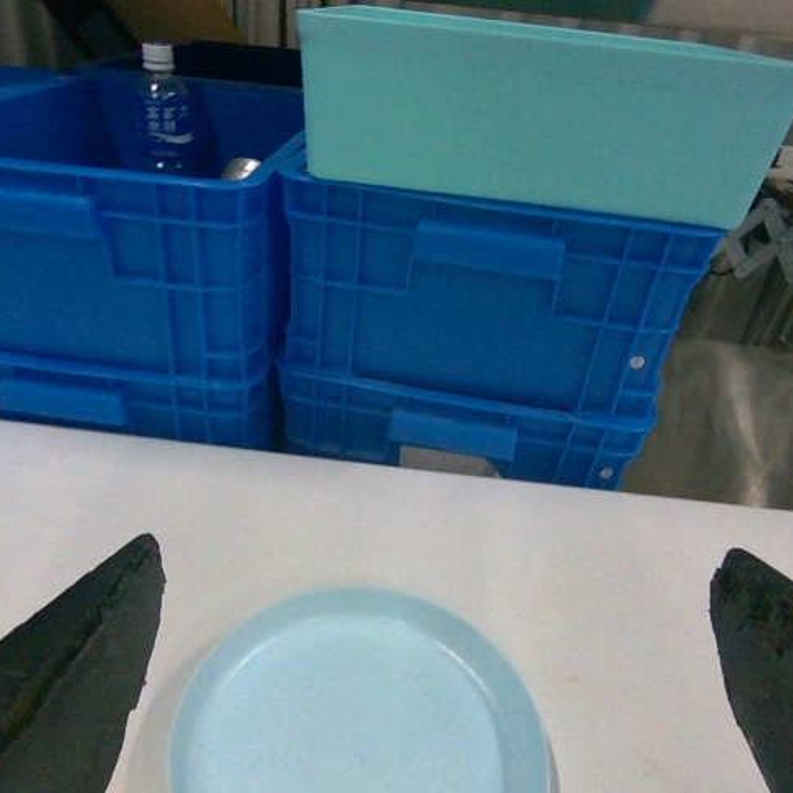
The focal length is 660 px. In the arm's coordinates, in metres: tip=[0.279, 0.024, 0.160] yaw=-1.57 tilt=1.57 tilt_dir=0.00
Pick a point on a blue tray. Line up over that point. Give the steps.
Blue tray: pixel (359, 702)
Going straight down, the gripper lands: below the picture
Error right in the picture ≈ -0.001 m
Error up in the picture ≈ 0.152 m
Picture right, in the arm's axes = (cos(yaw), sin(yaw)) = (cos(-1.57), sin(-1.57)) = (0.001, -1.000)
Picture up, in the arm's axes = (-sin(yaw), cos(yaw)) = (1.000, 0.001)
Move = error right × picture right + error up × picture up = -0.001 × (0.001, -1.000) + 0.152 × (1.000, 0.001) = (0.152, 0.001) m
New position = tip + move = (0.279, 0.024) + (0.152, 0.001) = (0.431, 0.025) m
Length of the move = √(0.152² + 0.001²) = 0.152 m
Already lined up (within 0.02 m)? 0.152 ≥ 0.02, so no
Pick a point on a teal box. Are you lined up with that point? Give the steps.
Teal box: pixel (532, 108)
Going straight down, the gripper lands: below the picture
Error right in the picture ≈ 0.080 m
Error up in the picture ≈ 0.380 m
Picture right, in the arm's axes = (cos(yaw), sin(yaw)) = (cos(-1.57), sin(-1.57)) = (0.001, -1.000)
Picture up, in the arm's axes = (-sin(yaw), cos(yaw)) = (1.000, 0.001)
Move = error right × picture right + error up × picture up = 0.080 × (0.001, -1.000) + 0.380 × (1.000, 0.001) = (0.380, -0.080) m
New position = tip + move = (0.279, 0.024) + (0.380, -0.080) = (0.659, -0.056) m
Length of the move = √(0.380² + (-0.080)²) = 0.388 m
Lined up (within 0.02 m)? 0.388 ≥ 0.02, so no
